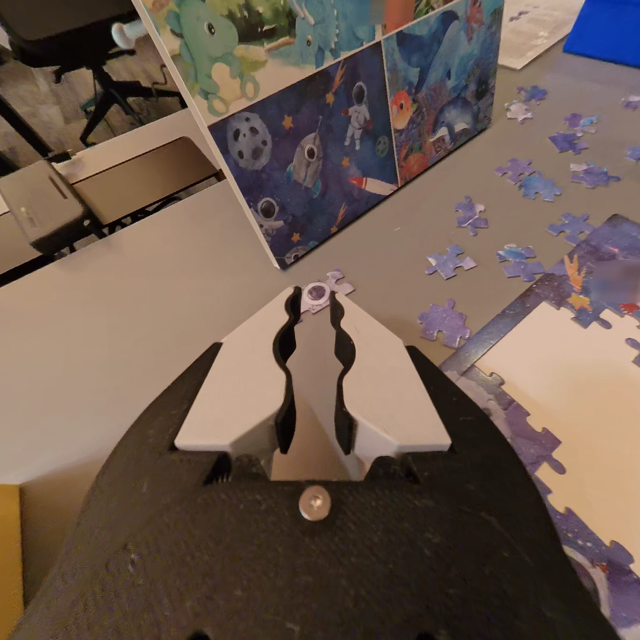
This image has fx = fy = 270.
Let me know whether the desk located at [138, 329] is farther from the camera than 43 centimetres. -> no
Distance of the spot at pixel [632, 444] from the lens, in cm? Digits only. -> 16.0
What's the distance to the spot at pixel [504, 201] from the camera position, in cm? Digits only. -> 25.6
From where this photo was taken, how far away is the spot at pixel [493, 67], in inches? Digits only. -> 10.6
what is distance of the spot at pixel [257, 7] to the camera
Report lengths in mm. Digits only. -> 151
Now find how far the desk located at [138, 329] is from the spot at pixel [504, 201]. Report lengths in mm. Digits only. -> 350
